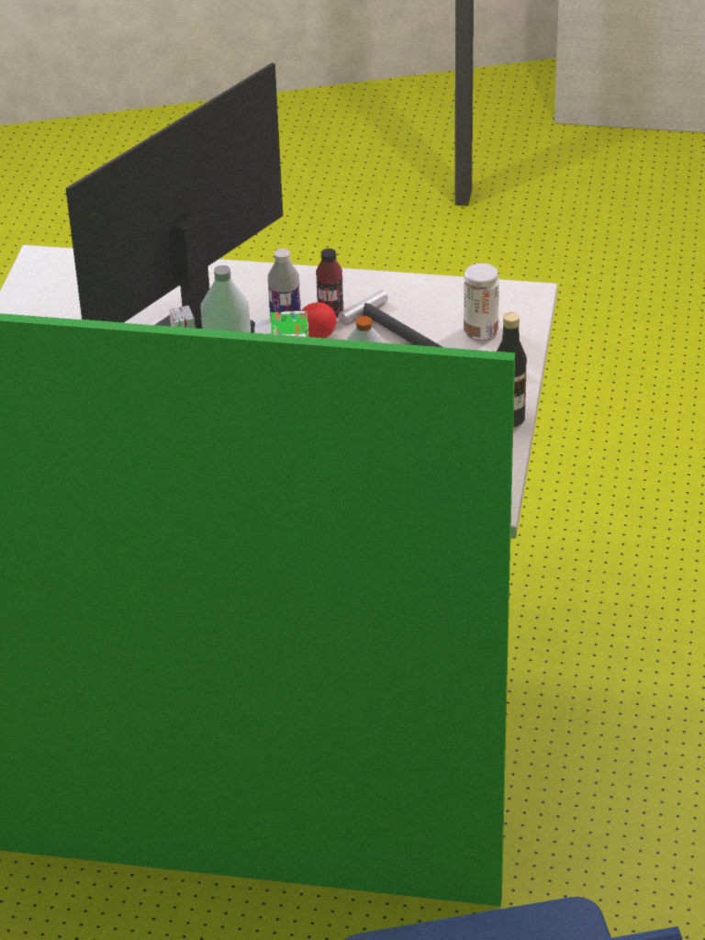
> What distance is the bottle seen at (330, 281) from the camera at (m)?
4.46m
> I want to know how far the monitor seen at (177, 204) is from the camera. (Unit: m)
4.27m
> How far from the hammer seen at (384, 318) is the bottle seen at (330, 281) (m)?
0.13m
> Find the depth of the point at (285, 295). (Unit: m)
4.42m
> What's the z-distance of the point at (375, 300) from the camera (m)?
4.53m
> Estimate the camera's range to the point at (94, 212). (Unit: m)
4.09m
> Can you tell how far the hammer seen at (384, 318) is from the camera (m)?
4.48m
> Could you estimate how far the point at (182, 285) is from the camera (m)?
4.36m
